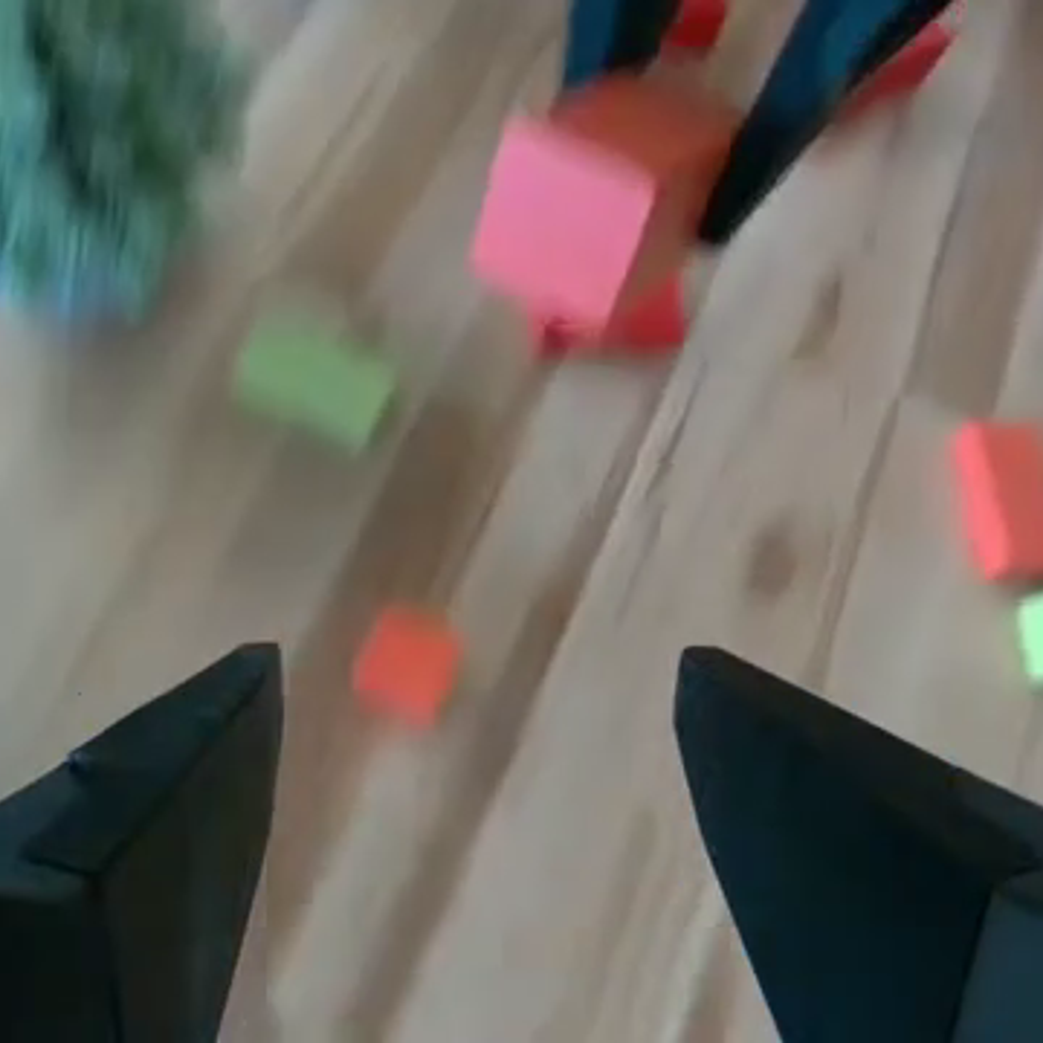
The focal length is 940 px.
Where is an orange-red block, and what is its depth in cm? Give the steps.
Location: (1015, 520)
Endpoints: (993, 424), (1027, 576)
Span in the image = √((1027 - 993)² + (576 - 424)²) = 156 px
Physical span ≈ 6.4 cm
Depth = focal length × physical span / span in the image = 940 × 6.4 / 156 = 38.6 cm
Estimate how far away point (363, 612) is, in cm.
35.6
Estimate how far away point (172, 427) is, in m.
0.375
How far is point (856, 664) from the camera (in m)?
0.361
